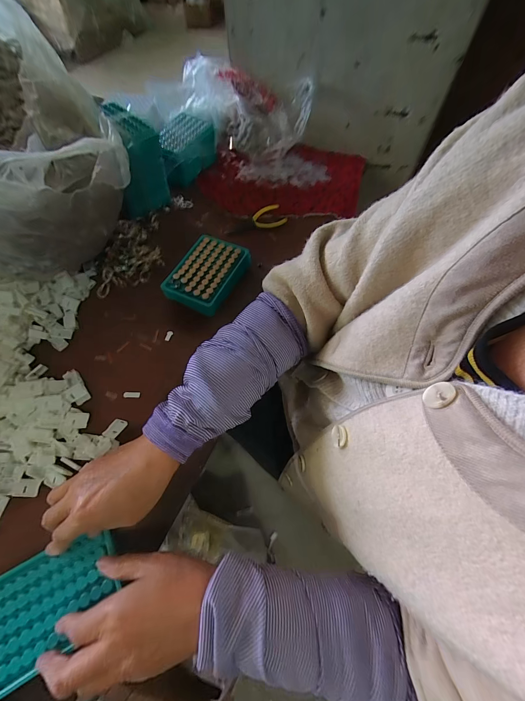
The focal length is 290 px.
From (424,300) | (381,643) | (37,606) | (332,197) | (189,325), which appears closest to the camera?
(424,300)

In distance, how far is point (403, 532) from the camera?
0.689 ft

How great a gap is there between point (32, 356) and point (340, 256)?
18.07 inches

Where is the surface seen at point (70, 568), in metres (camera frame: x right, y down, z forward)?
(-0.206, 0.233, 0.305)

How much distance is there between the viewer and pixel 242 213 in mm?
583

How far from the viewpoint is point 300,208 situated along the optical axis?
59.1cm

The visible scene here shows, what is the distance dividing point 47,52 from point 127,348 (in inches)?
18.81

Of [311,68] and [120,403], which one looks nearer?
[120,403]

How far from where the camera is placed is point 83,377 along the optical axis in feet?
1.389

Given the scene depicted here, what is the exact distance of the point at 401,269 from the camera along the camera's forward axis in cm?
25.0

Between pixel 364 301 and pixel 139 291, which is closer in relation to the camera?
pixel 364 301

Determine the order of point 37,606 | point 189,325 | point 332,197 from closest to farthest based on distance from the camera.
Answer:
point 37,606 → point 189,325 → point 332,197

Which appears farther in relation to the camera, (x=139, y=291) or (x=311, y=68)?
(x=311, y=68)

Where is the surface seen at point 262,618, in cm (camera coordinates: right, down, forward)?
(0.0, 22.8, 24.4)

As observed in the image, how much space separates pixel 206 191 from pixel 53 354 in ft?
1.409

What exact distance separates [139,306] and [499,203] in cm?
47.0

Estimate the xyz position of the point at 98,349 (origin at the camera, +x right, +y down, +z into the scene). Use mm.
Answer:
(-257, -1, 449)

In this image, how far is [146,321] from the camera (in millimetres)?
467

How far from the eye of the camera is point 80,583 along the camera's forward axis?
299 millimetres

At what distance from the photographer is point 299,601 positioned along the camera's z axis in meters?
0.264

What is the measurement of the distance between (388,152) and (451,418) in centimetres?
71.1

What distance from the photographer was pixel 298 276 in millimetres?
316

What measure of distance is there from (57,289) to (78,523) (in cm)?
37.9
